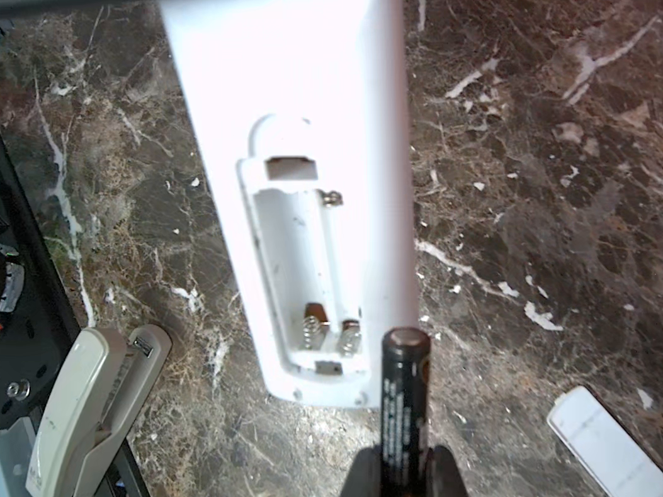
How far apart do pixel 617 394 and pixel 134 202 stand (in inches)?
13.87

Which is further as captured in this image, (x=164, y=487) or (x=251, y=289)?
(x=164, y=487)

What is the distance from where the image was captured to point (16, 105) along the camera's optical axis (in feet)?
1.503

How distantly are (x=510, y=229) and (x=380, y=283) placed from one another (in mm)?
157

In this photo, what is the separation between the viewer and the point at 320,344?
12.5 cm

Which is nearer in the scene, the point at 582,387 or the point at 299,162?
the point at 299,162

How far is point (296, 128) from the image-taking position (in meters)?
0.091

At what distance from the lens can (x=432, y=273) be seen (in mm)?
245

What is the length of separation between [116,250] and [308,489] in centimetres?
22.3

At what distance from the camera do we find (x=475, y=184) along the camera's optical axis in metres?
0.244

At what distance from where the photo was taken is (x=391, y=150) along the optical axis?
8.9 centimetres

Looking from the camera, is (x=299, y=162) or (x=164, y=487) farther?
(x=164, y=487)

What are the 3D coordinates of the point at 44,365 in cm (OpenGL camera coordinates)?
(-20.2, -7.7, -34.7)

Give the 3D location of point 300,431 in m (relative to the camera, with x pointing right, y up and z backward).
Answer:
(-0.016, -0.100, -0.260)

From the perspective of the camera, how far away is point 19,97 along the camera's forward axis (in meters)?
0.460

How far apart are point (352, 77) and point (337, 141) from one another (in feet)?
0.042

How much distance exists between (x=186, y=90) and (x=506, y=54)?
0.229 meters

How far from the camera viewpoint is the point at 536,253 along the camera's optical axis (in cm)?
22.1

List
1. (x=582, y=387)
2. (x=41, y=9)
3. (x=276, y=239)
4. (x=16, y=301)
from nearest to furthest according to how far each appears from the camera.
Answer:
(x=41, y=9)
(x=276, y=239)
(x=582, y=387)
(x=16, y=301)

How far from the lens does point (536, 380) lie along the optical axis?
209 mm

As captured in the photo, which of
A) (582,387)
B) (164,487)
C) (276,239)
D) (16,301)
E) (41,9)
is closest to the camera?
(41,9)

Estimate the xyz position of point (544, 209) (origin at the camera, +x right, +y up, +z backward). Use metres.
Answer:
(0.121, 0.020, -0.224)

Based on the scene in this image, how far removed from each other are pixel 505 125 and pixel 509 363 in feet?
0.431
